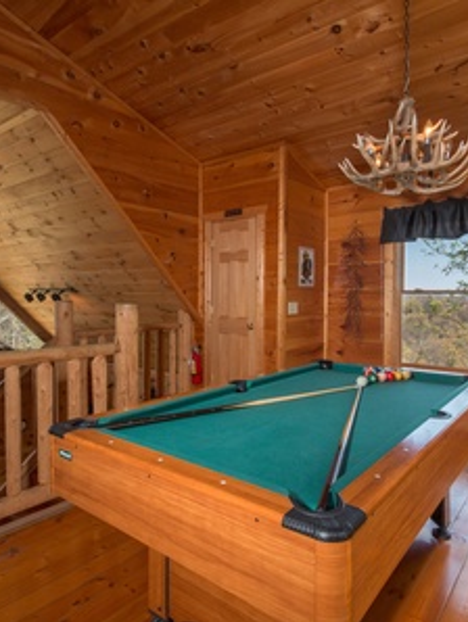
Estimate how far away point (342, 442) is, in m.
1.137
